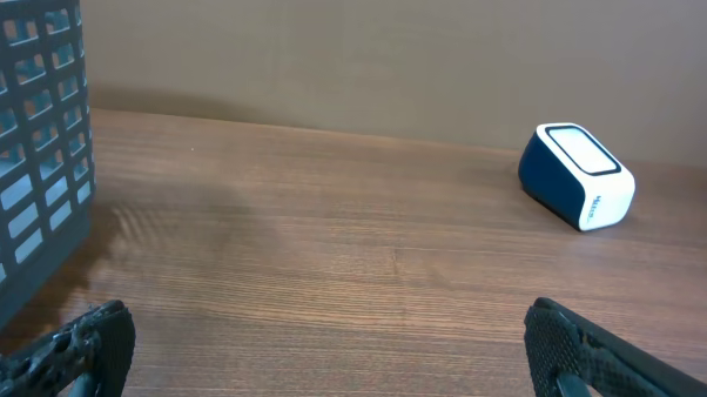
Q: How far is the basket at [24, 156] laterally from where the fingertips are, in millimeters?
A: left by 196 mm
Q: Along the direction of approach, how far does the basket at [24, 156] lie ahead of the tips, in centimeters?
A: around 15.1 cm
